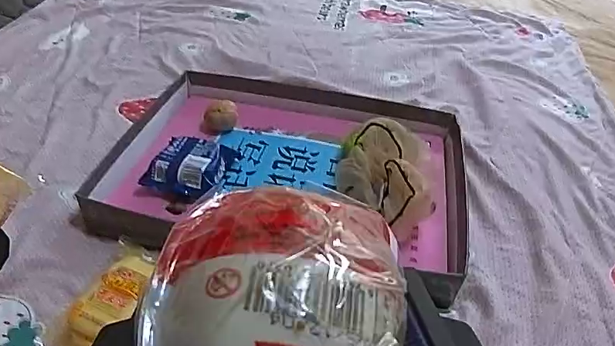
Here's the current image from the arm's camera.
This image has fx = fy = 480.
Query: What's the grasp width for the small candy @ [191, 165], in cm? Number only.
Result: 6.1
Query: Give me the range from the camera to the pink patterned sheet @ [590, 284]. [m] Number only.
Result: 0.321
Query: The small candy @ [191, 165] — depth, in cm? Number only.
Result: 39.6
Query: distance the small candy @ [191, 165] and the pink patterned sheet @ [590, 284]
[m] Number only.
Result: 0.351
